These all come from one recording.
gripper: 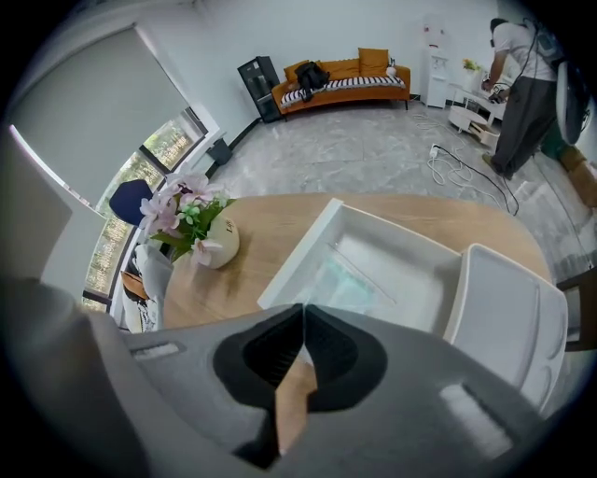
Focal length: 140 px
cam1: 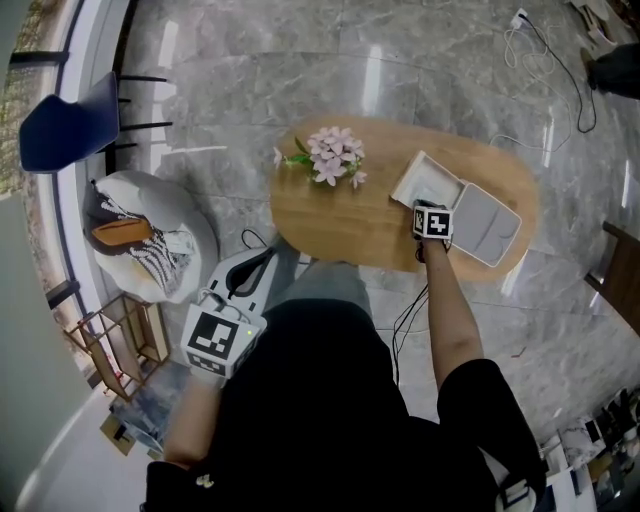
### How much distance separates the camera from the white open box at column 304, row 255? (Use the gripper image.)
~170 mm

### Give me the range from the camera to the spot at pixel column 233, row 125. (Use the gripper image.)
~1885 mm

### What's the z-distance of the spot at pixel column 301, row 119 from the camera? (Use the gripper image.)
~1732 mm

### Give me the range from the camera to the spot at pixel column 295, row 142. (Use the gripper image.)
~1396 mm

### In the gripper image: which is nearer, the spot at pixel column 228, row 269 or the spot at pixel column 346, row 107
The spot at pixel column 228, row 269

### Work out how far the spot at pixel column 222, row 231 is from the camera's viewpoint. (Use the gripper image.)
~264 mm

